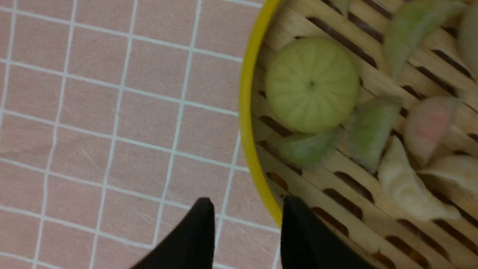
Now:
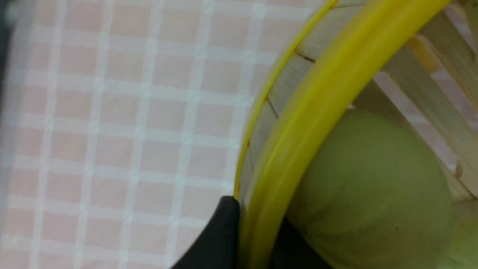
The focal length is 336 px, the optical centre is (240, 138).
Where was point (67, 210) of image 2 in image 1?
[39, 77]
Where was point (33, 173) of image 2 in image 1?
[1, 23]
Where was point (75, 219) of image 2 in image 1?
[49, 89]
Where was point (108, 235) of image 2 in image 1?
[90, 116]
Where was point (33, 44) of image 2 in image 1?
out of view
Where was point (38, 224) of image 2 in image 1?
[1, 92]
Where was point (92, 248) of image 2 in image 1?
[68, 130]
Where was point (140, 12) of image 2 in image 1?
out of view
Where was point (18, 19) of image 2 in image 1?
out of view
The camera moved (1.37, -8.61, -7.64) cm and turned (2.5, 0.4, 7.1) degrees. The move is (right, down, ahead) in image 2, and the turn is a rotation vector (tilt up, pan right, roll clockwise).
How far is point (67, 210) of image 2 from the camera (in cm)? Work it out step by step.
Same point in image 1: (39, 77)
Lens distortion: small
With the camera's turn undone = (39, 77) rotated by (-2.5, -0.4, -7.1) degrees = (32, 117)
Shift in y = 117 - 210 = -93 px
Pixels from centre = 117 - 138 = -21 px
Depth = (focal length · move down - pixels from centre · move ahead) / shift = (336 · (-8.61) - (-21) · (-7.64)) / (-93) = (-2892.96 - 160.44) / (-93) = -3053.4 / (-93) = 32.8 cm
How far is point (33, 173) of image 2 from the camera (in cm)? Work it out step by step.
Same point in image 1: (1, 23)
Lens distortion: small
With the camera's turn undone = (1, 23) rotated by (-2.5, -0.4, -7.1) degrees = (-11, 69)
Shift in y = 69 - 173 = -104 px
Pixels from centre = 69 - 138 = -69 px
Depth = (focal length · move down - pixels from centre · move ahead) / shift = (336 · (-8.61) - (-69) · (-7.64)) / (-104) = (-2892.96 - 527.16) / (-104) = -3420.12 / (-104) = 32.9 cm
